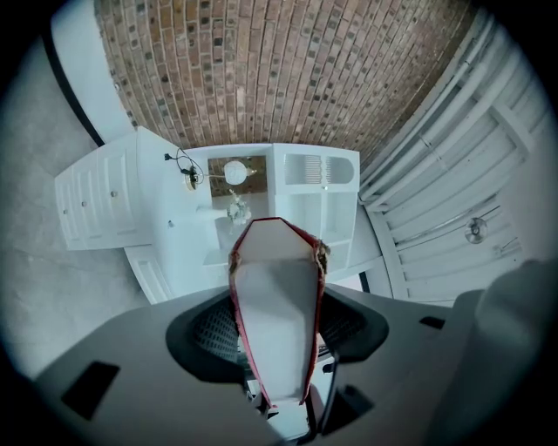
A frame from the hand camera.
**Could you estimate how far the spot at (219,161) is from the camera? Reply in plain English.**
Its depth is about 107.3 cm.

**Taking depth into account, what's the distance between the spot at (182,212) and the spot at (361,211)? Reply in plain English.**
I get 213.8 cm.

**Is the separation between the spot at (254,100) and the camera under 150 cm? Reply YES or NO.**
YES.

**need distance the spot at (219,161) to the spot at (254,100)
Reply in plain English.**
They're about 60.5 cm apart.

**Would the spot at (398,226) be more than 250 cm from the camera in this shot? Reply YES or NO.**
NO.

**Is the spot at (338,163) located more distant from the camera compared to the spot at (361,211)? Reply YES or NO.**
NO.

